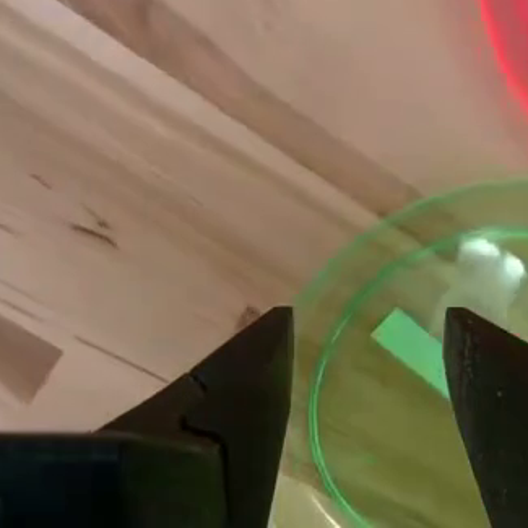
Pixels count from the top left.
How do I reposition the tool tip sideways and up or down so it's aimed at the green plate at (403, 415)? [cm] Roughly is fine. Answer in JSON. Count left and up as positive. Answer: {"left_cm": -1, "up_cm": -6}
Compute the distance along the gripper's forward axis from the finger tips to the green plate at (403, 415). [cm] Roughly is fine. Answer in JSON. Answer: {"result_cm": 5}
